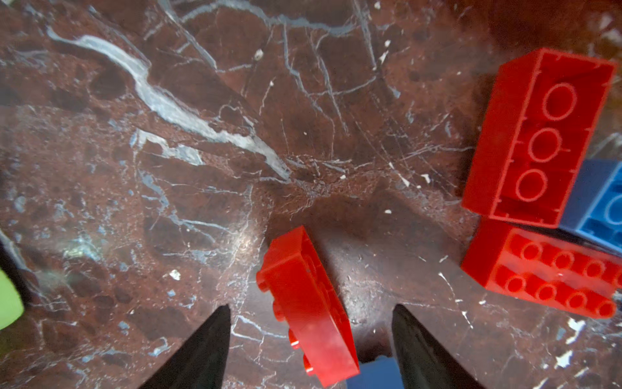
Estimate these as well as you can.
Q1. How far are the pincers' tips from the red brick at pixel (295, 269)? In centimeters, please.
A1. 2.2 centimeters

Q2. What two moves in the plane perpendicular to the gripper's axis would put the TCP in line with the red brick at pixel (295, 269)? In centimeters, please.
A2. left 0.5 centimeters, up 2.0 centimeters

